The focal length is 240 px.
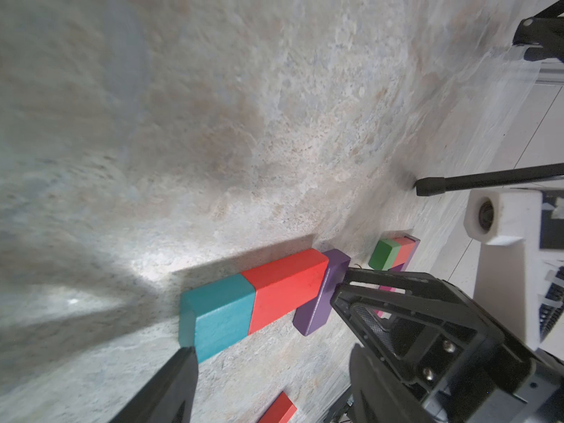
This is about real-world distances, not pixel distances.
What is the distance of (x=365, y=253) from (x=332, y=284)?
7.8 cm

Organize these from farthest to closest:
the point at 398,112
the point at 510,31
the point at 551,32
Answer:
the point at 510,31
the point at 551,32
the point at 398,112

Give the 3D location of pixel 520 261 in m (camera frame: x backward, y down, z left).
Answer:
(-0.139, 0.027, -0.137)

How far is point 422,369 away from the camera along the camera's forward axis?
14.5cm

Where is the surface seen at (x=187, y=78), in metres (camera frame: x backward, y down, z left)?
(-0.069, -0.036, 0.028)

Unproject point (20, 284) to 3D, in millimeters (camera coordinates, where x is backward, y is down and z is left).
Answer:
(-59, 18, 69)

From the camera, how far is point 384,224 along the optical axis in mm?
239

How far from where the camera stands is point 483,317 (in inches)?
5.63

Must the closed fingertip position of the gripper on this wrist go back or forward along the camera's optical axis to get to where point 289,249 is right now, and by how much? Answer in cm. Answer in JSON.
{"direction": "forward", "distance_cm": 4.7}

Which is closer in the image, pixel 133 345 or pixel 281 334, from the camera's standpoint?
pixel 133 345

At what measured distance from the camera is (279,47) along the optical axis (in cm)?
8.6

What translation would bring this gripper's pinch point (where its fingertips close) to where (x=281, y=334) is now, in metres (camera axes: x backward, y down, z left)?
(-0.085, 0.034, -0.002)

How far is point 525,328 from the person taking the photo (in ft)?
0.45

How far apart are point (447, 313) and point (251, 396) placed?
154 millimetres

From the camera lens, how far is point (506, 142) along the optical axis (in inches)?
23.30

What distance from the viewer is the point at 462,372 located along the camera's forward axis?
13.9 centimetres

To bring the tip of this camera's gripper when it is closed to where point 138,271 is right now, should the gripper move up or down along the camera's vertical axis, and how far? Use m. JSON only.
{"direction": "up", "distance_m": 0.035}

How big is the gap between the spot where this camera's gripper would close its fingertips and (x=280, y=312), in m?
0.04

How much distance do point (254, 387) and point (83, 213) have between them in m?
0.18

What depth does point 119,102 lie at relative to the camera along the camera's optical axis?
0.198ft

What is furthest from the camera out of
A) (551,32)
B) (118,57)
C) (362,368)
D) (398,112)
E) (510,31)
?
(510,31)

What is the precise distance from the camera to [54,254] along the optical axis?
62mm

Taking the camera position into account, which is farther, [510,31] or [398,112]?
[510,31]

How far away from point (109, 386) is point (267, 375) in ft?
0.43

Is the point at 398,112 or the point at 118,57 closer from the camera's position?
the point at 118,57

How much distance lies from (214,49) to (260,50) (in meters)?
0.02

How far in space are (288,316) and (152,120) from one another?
0.494 ft
